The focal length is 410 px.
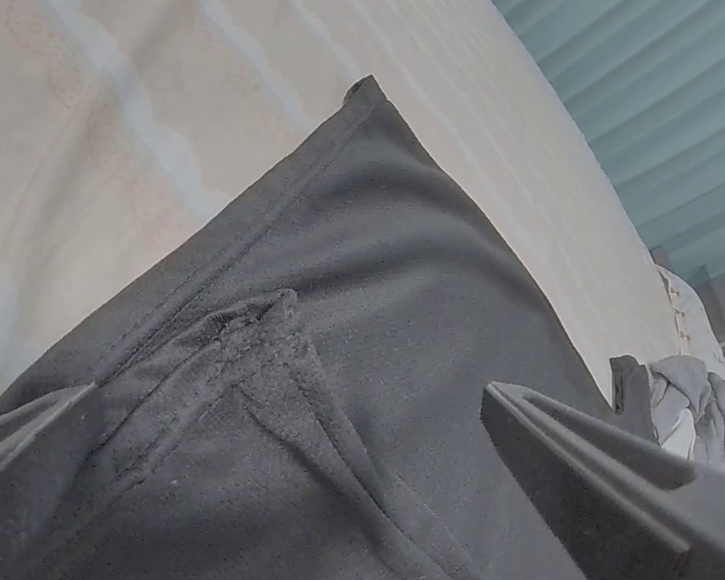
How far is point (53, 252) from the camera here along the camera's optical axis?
0.089 metres

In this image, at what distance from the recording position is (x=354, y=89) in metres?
0.220

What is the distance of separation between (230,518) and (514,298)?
0.749 feet

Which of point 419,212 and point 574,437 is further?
point 419,212

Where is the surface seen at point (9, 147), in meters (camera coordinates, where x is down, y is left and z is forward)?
(-0.035, 0.096, 0.083)

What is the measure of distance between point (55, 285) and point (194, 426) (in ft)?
0.170

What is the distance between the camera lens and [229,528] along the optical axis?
0.103 metres

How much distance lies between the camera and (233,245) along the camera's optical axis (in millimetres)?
130

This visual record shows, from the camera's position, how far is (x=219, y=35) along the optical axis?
0.156 meters

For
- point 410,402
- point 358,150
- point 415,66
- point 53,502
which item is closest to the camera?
point 53,502

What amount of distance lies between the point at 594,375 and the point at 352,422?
325mm

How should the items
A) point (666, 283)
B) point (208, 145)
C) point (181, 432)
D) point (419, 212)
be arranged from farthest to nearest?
point (666, 283)
point (419, 212)
point (208, 145)
point (181, 432)

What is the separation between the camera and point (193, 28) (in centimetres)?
14.6

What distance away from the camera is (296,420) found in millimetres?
125

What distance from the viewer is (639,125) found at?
1356 millimetres

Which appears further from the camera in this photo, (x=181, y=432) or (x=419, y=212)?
(x=419, y=212)

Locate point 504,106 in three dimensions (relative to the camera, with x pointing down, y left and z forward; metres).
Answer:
(-0.216, -0.182, 0.473)

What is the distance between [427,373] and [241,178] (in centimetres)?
11.4

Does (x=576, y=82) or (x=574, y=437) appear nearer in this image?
(x=574, y=437)

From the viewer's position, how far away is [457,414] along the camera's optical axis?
0.195 meters

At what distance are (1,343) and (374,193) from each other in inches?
6.34

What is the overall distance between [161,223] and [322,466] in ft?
0.295

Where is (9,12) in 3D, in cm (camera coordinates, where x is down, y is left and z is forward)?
(-8.7, 11.6, 8.4)
